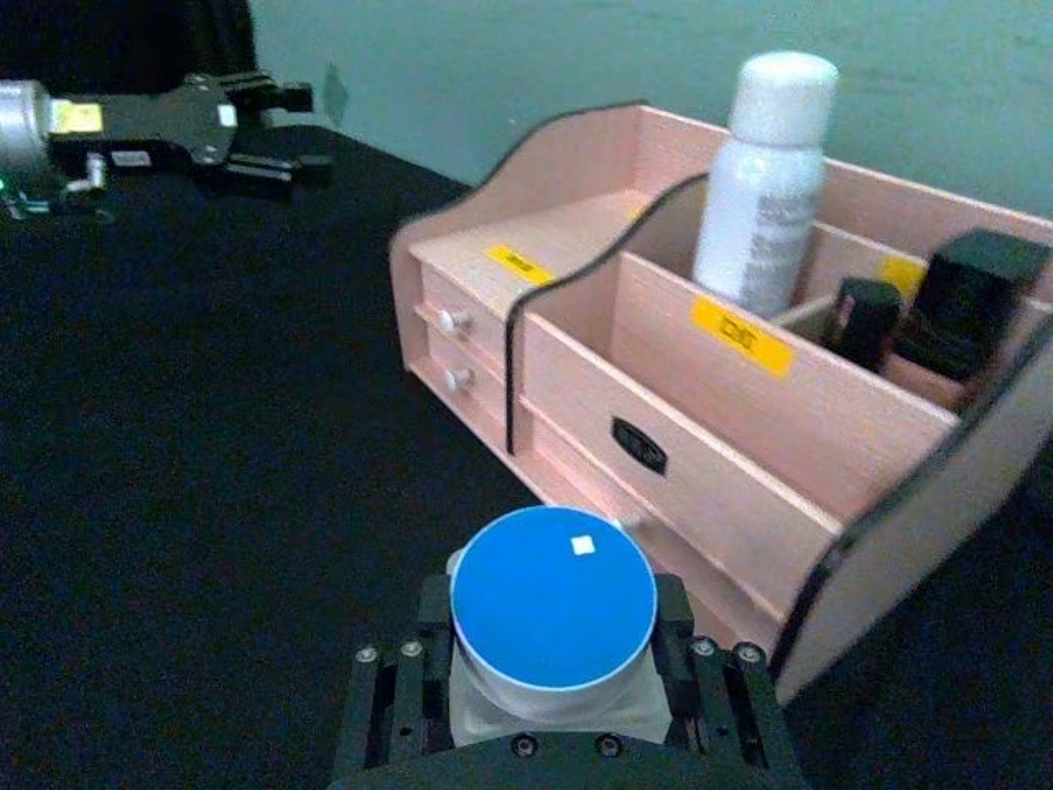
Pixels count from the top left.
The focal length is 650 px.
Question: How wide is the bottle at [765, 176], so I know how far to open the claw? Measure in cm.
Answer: 4.2 centimetres

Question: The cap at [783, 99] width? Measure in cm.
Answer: 3.4 centimetres

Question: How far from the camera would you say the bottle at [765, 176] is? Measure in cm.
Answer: 24.5 centimetres

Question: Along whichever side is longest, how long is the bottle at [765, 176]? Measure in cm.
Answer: 9.5 centimetres

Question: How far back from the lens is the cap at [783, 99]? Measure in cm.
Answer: 23.2 centimetres

